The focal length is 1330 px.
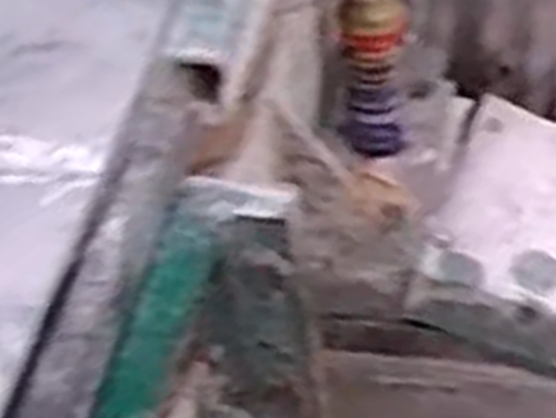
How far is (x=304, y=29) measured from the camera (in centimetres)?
120.1

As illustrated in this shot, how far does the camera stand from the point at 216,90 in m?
0.930

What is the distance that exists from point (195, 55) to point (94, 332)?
23.7cm

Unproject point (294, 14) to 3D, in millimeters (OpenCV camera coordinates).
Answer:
(16, -170, 1171)

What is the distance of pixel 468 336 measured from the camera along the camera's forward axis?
1.228 metres

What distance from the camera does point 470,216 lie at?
126.3 centimetres

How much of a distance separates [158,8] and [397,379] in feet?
1.620

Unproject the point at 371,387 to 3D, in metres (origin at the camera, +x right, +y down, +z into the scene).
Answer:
(0.091, 0.173, 1.293)

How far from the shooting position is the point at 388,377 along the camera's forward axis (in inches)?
50.61

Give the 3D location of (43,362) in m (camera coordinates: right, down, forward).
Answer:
(-0.122, 0.081, 0.718)

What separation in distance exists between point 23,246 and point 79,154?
0.081 m

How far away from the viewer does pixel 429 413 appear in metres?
1.306

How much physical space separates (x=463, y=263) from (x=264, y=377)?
0.368m

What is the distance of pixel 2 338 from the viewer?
0.742 metres

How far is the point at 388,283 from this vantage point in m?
1.225

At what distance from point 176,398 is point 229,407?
0.311ft

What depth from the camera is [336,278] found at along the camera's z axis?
3.967 ft
